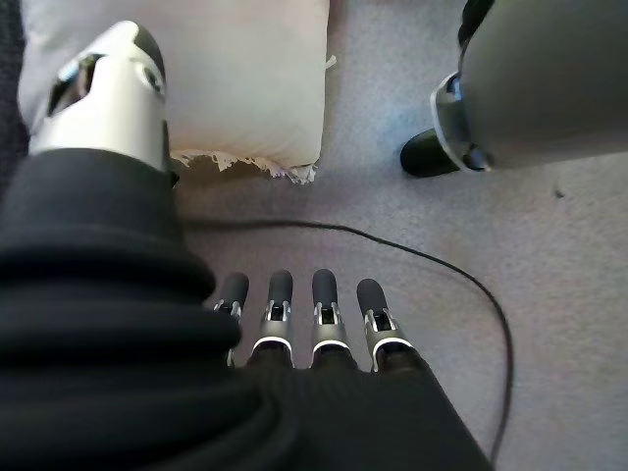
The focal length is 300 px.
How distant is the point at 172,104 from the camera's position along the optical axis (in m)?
0.342

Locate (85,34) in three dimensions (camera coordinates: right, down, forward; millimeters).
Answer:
(-182, -162, 277)

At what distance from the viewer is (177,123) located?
0.362 metres

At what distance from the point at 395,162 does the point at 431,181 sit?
5.4 cm

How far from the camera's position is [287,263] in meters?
0.504

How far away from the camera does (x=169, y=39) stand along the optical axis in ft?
1.016

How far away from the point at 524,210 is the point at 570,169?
64 millimetres

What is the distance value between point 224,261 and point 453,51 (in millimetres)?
458

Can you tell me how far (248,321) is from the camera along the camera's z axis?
530mm

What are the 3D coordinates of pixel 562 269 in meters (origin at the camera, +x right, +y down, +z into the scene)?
(0.329, 0.062, 0.380)

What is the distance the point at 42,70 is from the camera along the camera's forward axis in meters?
0.271

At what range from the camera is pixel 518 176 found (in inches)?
15.16

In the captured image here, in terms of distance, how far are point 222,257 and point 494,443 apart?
0.470 metres

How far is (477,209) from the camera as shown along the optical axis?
1.334ft
